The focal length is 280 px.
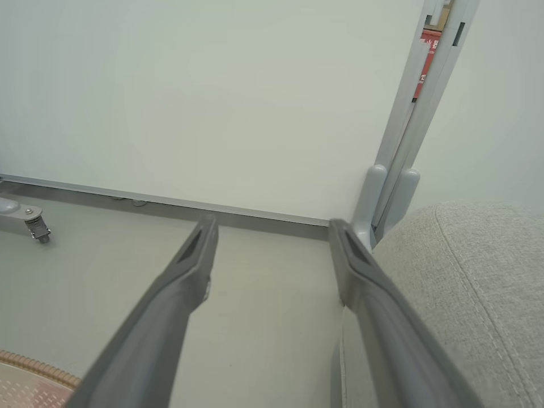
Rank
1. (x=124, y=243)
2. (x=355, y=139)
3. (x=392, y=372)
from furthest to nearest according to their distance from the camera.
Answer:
(x=124, y=243) > (x=355, y=139) > (x=392, y=372)

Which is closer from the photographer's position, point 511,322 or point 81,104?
point 511,322

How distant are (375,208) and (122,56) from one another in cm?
60.5

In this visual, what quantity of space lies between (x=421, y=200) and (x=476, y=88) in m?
0.236

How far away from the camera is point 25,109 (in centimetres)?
58.7

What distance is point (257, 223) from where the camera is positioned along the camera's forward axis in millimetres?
749

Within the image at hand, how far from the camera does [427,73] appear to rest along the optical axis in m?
0.485

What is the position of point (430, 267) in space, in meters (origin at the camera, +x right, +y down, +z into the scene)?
(0.133, 0.054, 0.237)

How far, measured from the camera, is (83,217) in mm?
705

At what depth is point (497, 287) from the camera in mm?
192

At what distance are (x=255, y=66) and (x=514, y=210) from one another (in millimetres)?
435

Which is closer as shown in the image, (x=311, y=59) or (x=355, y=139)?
(x=311, y=59)

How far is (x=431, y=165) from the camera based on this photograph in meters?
0.567

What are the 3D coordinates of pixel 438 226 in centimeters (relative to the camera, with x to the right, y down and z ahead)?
(15.8, 2.1, 26.7)

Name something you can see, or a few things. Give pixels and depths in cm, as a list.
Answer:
- caster (38, 229): 58.9 cm
- seat (513, 295): 18.4 cm

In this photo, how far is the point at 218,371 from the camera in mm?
434

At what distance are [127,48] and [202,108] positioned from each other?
6.75 inches

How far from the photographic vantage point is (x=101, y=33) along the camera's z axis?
1.616 ft
